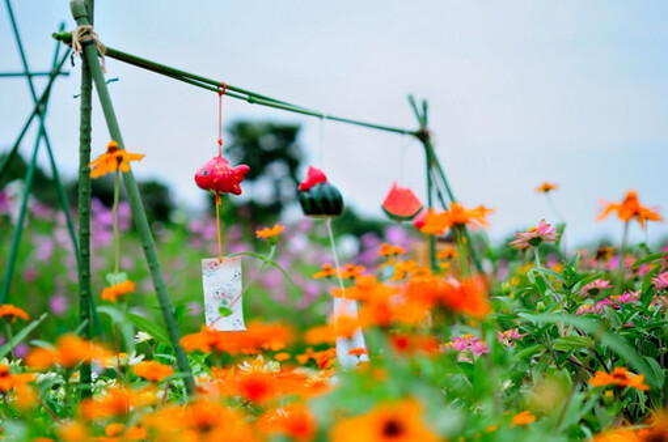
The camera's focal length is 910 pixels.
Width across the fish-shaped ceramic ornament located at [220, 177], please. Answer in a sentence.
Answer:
Side to side, the width of the fish-shaped ceramic ornament located at [220, 177] is about 0.07 m.
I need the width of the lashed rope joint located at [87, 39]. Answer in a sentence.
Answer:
To grasp the lashed rope joint located at [87, 39], the gripper must open about 0.04 m.
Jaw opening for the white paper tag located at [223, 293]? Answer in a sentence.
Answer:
The span of the white paper tag located at [223, 293] from edge to edge is 0.05 m.
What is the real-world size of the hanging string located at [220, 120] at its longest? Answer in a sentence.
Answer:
From one end to the other, the hanging string located at [220, 120] is roughly 0.22 m.
